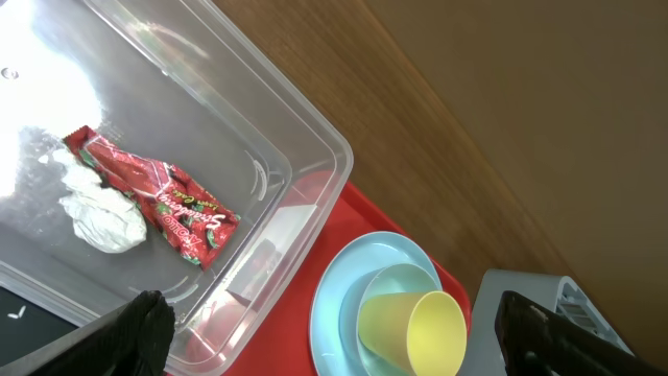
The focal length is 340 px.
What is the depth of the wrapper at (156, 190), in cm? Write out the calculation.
Actual size ≈ 13.5 cm
Opposite edges: (81, 128), (223, 247)
Size in the image = √((223 - 81)² + (247 - 128)²) = 185 px
Distance from the camera = focal length × actual size / size in the image = 340 × 13.5 / 185 = 24.8 cm
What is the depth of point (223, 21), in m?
0.23
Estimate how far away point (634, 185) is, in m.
0.47
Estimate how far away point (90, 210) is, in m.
0.22
